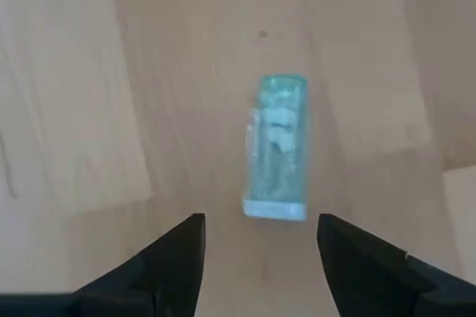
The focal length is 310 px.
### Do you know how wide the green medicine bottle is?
About 1.1 inches, judging by the image.

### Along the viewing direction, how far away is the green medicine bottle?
Somewhere near 5.6 inches.

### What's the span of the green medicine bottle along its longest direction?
Roughly 2.7 inches.

